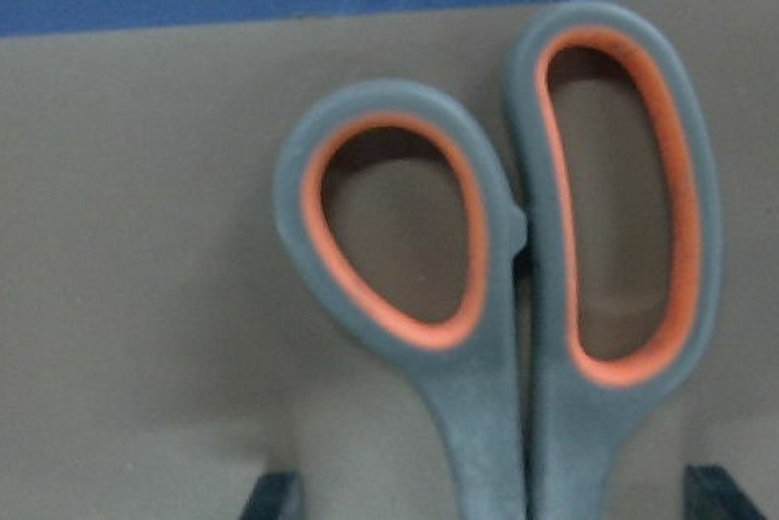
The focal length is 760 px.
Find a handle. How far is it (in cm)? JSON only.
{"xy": [589, 402], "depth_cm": 14.2}
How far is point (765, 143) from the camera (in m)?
0.154
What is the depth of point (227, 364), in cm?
15.2
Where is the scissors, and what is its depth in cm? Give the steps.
Position in the image: (532, 514)
Edge pixels: (406, 376), (717, 205)
Apparent size = sqrt((717 - 406)^2 + (376 - 205)^2) = 355 px
Actual size: about 6.9 cm
Distance from the camera = focal length * actual size / apparent size = 760 * 6.9 / 355 = 14.8 cm
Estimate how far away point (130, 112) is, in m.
0.146
